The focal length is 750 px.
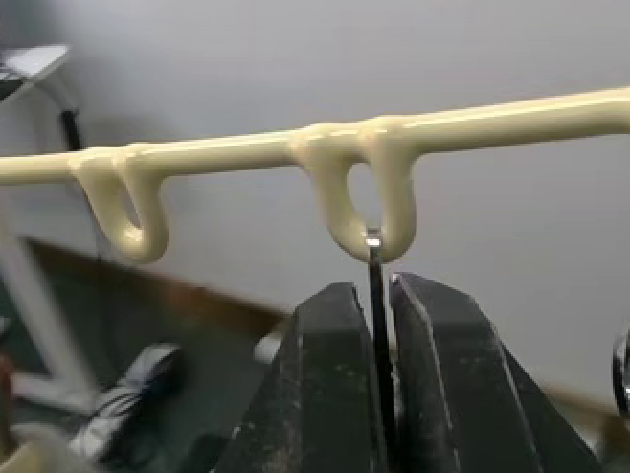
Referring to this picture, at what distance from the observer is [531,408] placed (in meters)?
0.071

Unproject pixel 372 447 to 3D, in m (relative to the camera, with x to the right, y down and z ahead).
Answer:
(0.005, 0.019, 0.067)

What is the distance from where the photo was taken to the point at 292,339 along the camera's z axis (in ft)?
0.271

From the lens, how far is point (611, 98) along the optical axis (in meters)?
0.086

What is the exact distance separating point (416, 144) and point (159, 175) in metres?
0.039

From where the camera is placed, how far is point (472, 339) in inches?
3.12

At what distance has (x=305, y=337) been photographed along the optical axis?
81 millimetres

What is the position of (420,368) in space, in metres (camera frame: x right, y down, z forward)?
(0.011, 0.014, 0.079)

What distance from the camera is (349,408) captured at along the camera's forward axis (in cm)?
7.0

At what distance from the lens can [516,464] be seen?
2.55 inches

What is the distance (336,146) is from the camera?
0.098 meters

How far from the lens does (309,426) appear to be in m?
0.069

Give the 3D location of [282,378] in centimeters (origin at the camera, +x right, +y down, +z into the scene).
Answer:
(-0.3, 1.4, 7.7)
